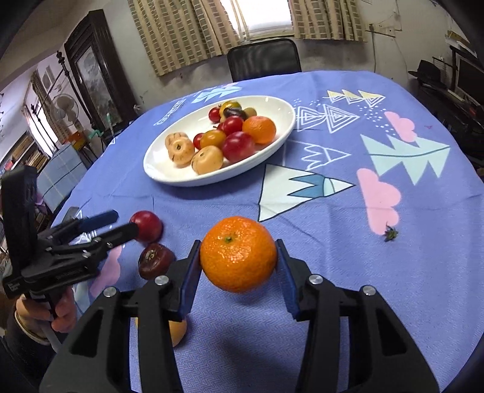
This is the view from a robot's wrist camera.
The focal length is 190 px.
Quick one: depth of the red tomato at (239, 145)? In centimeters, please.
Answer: 21 centimeters
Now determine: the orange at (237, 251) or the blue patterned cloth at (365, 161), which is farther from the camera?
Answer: the blue patterned cloth
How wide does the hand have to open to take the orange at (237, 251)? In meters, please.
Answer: 0.04 meters
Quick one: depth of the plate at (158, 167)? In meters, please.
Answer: 0.28 meters
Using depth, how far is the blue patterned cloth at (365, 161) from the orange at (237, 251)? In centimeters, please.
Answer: 20 centimeters
